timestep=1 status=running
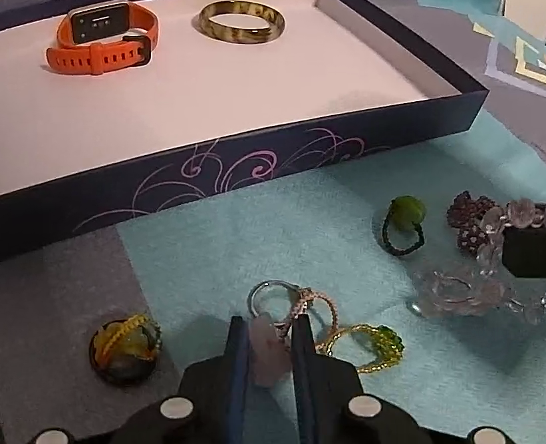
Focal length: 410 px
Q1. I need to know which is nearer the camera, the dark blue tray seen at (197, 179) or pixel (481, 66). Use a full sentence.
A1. Between the dark blue tray seen at (197, 179) and pixel (481, 66), the lens is nearest to the dark blue tray seen at (197, 179).

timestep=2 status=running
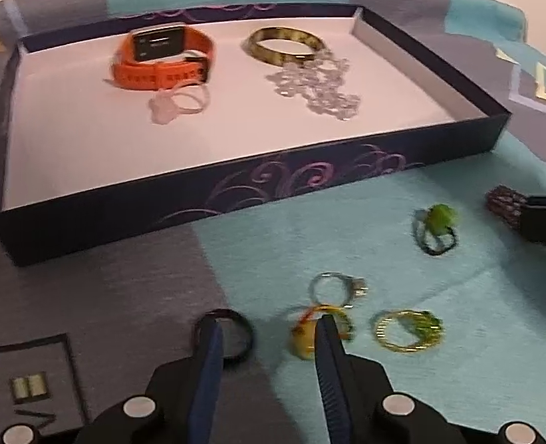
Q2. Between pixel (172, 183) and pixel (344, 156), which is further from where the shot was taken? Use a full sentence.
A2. As for pixel (344, 156) and pixel (172, 183), the farther away is pixel (344, 156).

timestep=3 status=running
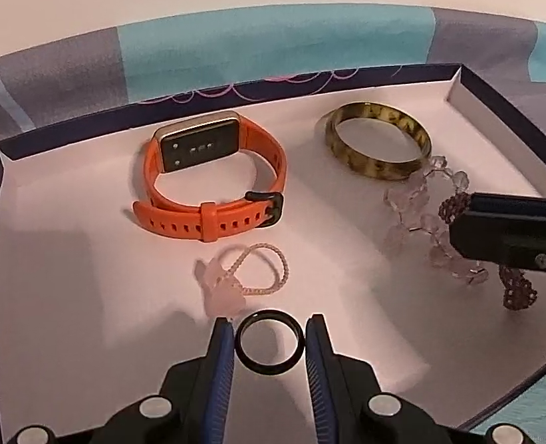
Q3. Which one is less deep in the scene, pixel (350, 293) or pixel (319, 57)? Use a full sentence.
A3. Weighing pixel (350, 293) against pixel (319, 57) for camera distance, the nearer is pixel (350, 293).

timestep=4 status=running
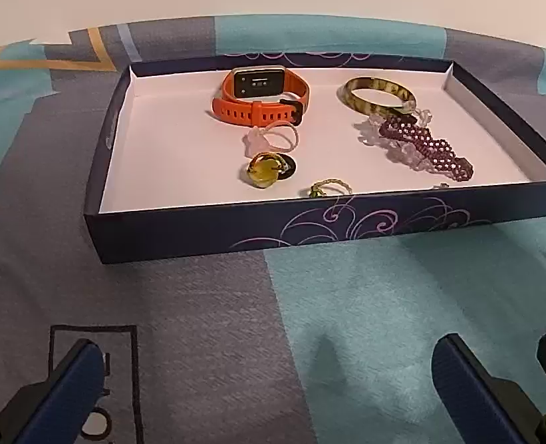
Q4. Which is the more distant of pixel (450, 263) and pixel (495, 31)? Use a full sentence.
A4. Between pixel (450, 263) and pixel (495, 31), the more distant from the lens is pixel (495, 31).

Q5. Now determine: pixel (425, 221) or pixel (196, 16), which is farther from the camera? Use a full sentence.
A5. Measured from the camera, the farther of pixel (425, 221) and pixel (196, 16) is pixel (196, 16).

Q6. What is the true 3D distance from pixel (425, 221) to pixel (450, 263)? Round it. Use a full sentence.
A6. The real-world distance between pixel (425, 221) and pixel (450, 263) is approximately 1 in.

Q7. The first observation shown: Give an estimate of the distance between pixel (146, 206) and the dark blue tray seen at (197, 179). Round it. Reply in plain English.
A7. Straight-line distance, pixel (146, 206) to the dark blue tray seen at (197, 179): 1 in.

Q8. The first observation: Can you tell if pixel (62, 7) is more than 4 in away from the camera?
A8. Yes.

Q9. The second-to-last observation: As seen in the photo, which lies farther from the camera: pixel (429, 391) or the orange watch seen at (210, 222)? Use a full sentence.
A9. Of pixel (429, 391) and the orange watch seen at (210, 222), the one with the larger depth is the orange watch seen at (210, 222).

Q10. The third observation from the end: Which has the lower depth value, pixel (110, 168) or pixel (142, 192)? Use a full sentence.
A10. Of pixel (110, 168) and pixel (142, 192), the one in front from the camera's view is pixel (142, 192).

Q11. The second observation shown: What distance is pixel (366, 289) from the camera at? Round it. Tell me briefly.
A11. The depth of pixel (366, 289) is 7 in.

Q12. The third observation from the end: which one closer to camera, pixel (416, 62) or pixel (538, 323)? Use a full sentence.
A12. Of pixel (416, 62) and pixel (538, 323), the shallower in depth is pixel (538, 323).

